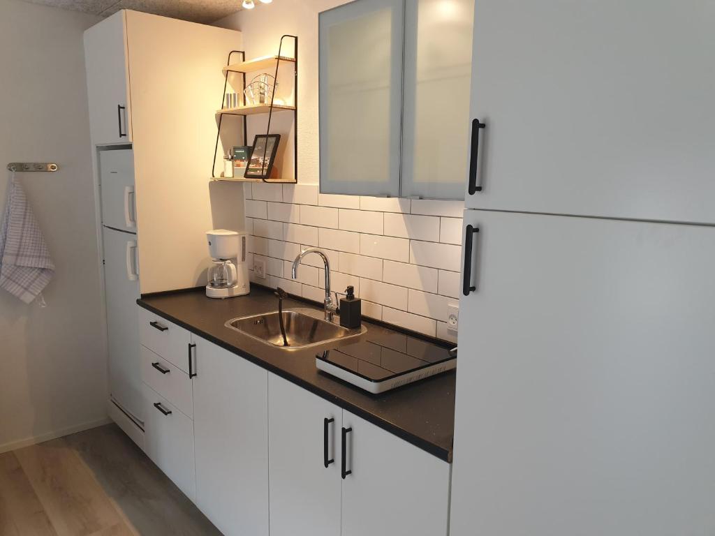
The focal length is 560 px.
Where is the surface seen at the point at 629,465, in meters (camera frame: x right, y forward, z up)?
(0.47, 0.96, -0.34)

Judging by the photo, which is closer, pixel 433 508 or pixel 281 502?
pixel 433 508

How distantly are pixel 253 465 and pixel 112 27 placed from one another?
6.99ft

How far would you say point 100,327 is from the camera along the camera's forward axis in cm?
334

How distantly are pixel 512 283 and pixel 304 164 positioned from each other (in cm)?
166

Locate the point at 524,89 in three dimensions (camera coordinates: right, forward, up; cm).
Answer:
(32, 105, 34)

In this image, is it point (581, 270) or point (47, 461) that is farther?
point (47, 461)

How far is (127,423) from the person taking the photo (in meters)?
3.12

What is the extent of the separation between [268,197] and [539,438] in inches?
82.4

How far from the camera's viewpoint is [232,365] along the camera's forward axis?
2.07 m

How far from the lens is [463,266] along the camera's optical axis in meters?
1.18

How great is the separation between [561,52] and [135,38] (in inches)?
88.2

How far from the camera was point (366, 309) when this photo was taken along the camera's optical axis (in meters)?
2.39

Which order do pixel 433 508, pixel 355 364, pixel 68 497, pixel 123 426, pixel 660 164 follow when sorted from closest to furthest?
pixel 660 164 < pixel 433 508 < pixel 355 364 < pixel 68 497 < pixel 123 426

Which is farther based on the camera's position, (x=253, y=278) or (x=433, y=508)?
(x=253, y=278)

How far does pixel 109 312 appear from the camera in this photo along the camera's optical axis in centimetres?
324

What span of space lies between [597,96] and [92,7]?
2879 mm

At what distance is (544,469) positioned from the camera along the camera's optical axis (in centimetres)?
108

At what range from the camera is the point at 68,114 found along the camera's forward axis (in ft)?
10.1

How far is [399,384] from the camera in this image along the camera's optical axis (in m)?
1.62

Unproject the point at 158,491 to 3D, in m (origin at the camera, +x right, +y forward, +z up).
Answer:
(-0.97, 2.72, -1.09)

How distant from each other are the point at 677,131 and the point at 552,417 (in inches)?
21.5

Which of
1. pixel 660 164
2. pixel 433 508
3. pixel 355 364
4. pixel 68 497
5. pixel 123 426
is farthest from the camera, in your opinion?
pixel 123 426
